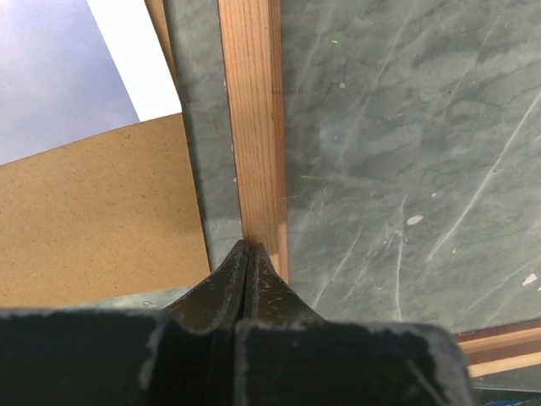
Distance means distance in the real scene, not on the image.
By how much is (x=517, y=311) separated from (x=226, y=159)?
22.5cm

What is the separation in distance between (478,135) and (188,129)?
0.416 feet

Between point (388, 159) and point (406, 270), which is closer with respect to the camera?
point (388, 159)

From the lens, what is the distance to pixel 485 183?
0.180 meters

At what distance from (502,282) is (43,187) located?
251 millimetres

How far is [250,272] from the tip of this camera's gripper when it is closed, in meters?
0.041

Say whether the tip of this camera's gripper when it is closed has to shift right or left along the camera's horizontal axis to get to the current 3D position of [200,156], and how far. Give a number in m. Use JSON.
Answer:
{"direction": "left", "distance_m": 0.020}

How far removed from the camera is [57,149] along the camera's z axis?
0.129m

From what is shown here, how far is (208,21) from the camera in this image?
0.121m

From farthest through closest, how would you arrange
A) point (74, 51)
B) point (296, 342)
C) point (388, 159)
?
point (388, 159) → point (74, 51) → point (296, 342)

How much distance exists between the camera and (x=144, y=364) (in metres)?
0.032

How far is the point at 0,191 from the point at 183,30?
9.0 cm

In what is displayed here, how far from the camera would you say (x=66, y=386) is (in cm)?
3.0

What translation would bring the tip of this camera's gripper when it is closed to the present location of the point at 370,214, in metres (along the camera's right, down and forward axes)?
(0.056, -0.013, 0.028)

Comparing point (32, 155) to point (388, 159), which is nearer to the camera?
point (32, 155)

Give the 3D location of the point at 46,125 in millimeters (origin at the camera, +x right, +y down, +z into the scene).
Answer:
(-77, -27, 123)

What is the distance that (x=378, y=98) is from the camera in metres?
0.146

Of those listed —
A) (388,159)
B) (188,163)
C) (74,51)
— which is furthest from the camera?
(388,159)

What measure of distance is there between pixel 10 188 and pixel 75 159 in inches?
1.07

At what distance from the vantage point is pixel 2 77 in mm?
113

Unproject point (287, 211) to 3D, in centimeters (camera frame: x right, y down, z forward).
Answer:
(0.8, 0.4, 16.8)

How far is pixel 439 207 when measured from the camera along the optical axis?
0.599 feet

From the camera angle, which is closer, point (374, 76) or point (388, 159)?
point (374, 76)

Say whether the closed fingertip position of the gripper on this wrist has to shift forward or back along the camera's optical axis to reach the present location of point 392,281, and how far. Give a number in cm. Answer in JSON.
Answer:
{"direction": "forward", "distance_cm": 5.6}

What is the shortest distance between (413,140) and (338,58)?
52 millimetres

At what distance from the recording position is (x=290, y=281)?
0.191 m

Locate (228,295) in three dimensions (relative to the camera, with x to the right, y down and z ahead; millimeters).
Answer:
(-10, 23, 89)
